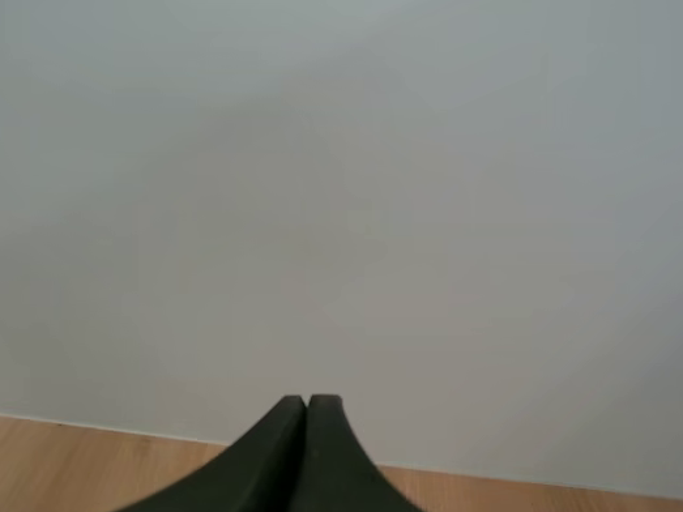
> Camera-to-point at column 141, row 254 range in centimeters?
34 centimetres
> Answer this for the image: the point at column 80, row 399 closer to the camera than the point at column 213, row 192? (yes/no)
no
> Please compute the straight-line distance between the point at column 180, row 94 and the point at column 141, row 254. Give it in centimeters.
11 centimetres
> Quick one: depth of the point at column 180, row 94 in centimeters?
29 centimetres
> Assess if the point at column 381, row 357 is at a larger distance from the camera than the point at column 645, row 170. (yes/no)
yes
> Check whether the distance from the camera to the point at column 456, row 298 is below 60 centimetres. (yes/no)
yes
